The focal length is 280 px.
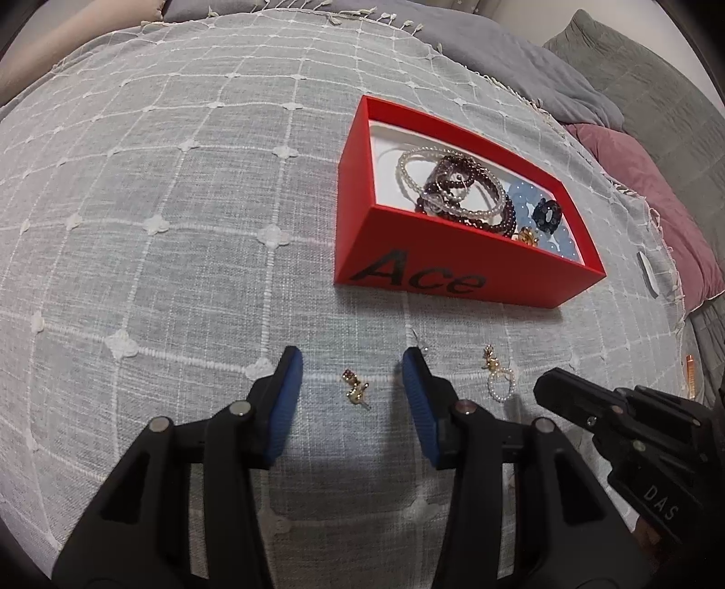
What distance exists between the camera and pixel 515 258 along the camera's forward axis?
11.5cm

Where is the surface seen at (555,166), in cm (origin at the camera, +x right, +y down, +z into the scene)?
(31.5, -18.3, 31.4)

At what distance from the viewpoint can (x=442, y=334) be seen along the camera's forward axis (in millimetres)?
144

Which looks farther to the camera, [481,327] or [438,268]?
[481,327]

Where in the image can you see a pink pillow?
(644, 181)

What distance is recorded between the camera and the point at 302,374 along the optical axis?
0.378 ft

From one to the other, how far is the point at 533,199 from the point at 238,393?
0.710 ft

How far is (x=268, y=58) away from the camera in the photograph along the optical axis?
248 millimetres

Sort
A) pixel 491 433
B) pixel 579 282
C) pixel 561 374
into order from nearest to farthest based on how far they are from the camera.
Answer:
pixel 491 433 < pixel 561 374 < pixel 579 282

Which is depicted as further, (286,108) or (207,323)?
(286,108)

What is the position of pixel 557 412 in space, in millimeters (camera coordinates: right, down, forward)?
(103, 63, 100)

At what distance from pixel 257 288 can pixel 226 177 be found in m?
0.079

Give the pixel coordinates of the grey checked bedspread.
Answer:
[159,204]

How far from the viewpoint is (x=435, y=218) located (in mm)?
96

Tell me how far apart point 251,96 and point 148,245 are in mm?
169

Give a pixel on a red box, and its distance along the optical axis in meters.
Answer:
(453, 276), 0.133 meters

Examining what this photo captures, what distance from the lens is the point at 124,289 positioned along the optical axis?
0.107 metres

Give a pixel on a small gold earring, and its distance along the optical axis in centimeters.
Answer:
(354, 389), 12.0 centimeters

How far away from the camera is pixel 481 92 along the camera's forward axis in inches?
14.49

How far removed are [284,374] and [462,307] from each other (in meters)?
0.110

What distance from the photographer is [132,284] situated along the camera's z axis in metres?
0.110
